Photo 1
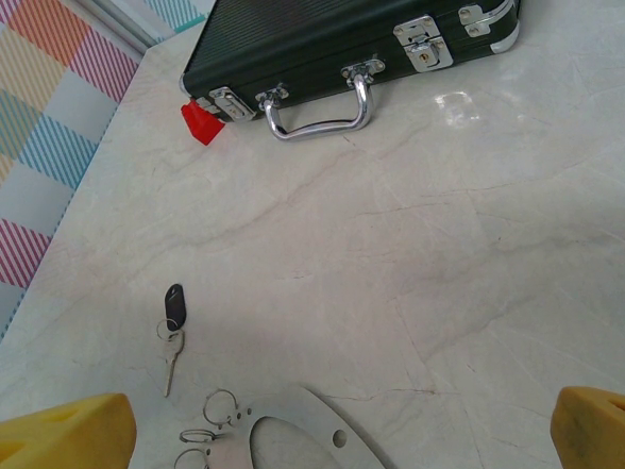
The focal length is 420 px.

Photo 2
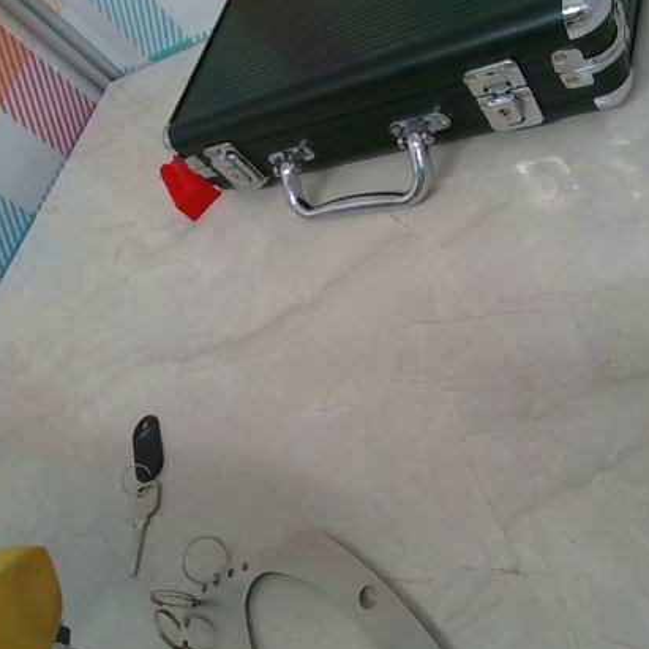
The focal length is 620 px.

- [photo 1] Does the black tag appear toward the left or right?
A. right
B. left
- B. left
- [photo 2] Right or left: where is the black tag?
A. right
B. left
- B. left
